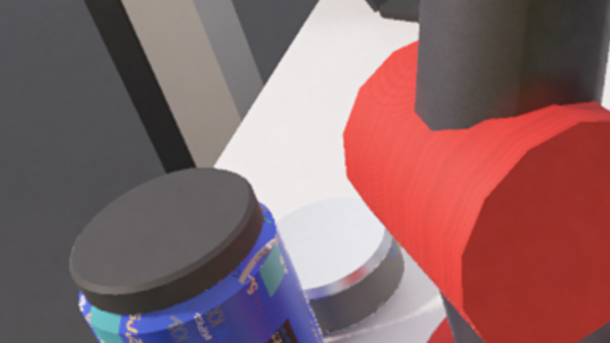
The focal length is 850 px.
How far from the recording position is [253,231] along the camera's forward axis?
1.204ft

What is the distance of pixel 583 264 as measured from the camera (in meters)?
0.289

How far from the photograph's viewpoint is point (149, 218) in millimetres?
384

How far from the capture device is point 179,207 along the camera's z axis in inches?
15.12

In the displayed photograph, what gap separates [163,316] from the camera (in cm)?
35.5

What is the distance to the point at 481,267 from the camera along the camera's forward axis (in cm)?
27.1

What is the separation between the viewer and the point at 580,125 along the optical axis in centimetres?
26.1

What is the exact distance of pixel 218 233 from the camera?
0.359 meters
